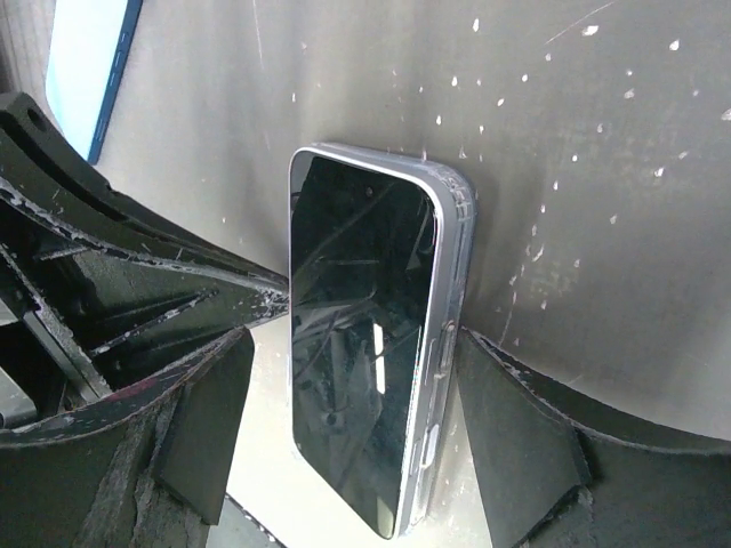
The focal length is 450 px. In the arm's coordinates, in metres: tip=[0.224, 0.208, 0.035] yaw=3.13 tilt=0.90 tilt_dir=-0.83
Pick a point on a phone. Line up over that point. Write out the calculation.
Phone: at (382, 223)
Where the gripper would land: (364, 334)
Gap right in the picture ≈ 0.010 m
Gap up in the picture ≈ 0.039 m
Picture right, in the arm's axes = (cos(yaw), sin(yaw)) = (cos(3.13), sin(3.13)) = (-1.000, 0.012)
Picture up, in the arm's axes = (-sin(yaw), cos(yaw)) = (-0.012, -1.000)
Move = gap right × picture right + gap up × picture up = 0.010 × (-1.000, 0.012) + 0.039 × (-0.012, -1.000) = (-0.010, -0.039) m
Target = tip + move = (0.224, 0.208) + (-0.010, -0.039) = (0.214, 0.169) m
Length of the move = √((-0.010)² + (-0.039)²) = 0.040 m
Lined up already (within 0.02 m)? 0.040 ≥ 0.02, so no
